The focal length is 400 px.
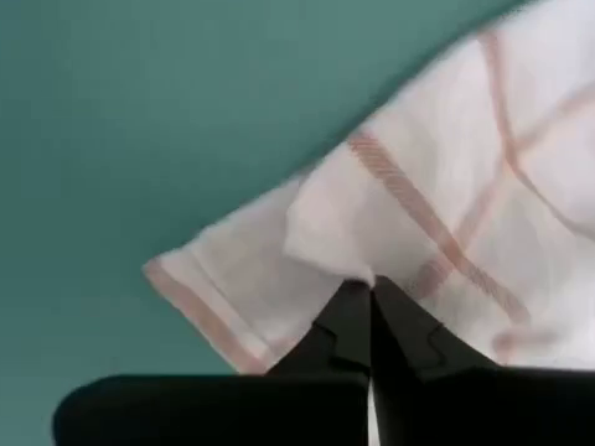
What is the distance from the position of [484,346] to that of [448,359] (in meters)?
0.100

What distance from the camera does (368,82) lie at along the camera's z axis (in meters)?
0.130

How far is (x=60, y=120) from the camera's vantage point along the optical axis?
103mm

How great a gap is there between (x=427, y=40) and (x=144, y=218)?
10.7 cm

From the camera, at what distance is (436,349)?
0.064 m

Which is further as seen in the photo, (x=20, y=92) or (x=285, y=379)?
(x=20, y=92)

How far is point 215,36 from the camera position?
11.0cm

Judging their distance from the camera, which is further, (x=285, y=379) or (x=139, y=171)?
(x=139, y=171)

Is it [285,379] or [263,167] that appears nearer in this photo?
[285,379]

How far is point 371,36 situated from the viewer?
0.126m

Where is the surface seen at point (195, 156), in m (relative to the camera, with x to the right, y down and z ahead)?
(-0.029, -0.019, 0.116)

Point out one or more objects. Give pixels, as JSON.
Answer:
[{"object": "towel", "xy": [505, 186]}]

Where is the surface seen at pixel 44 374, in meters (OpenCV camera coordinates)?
(-0.072, 0.043, 0.117)

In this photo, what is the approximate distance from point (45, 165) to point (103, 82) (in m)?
0.025

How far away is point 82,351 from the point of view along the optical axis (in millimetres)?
119

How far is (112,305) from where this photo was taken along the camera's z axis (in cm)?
11.9

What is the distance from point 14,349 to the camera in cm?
11.3
